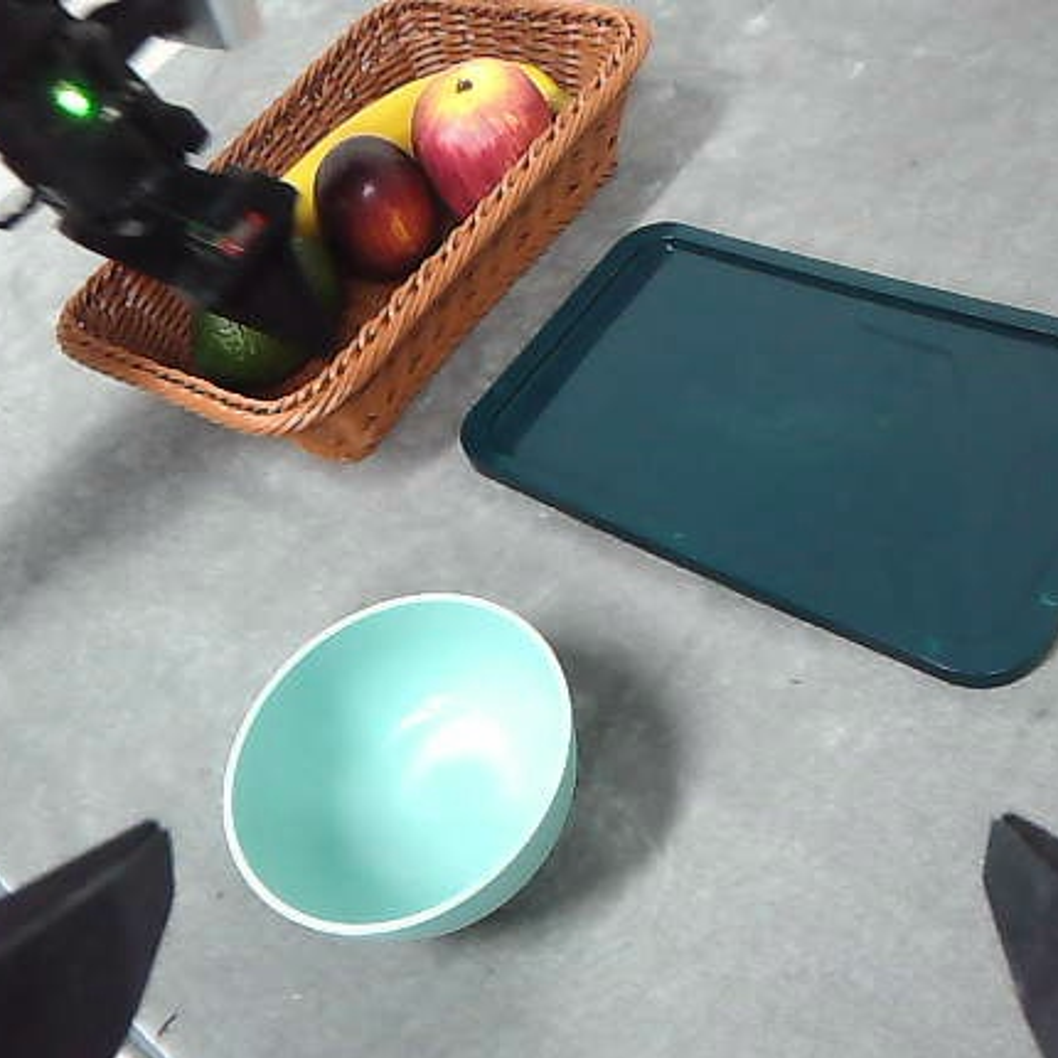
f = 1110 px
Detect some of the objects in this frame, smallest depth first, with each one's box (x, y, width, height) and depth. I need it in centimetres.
- mint green bowl: [224, 593, 352, 347], 41.0 cm
- green avocado: [192, 236, 150, 160], 52.1 cm
- red apple: [411, 59, 143, 160], 52.6 cm
- red apple: [312, 135, 128, 145], 53.6 cm
- brown wicker basket: [57, 0, 593, 460], 56.1 cm
- yellow banana: [283, 62, 285, 174], 60.6 cm

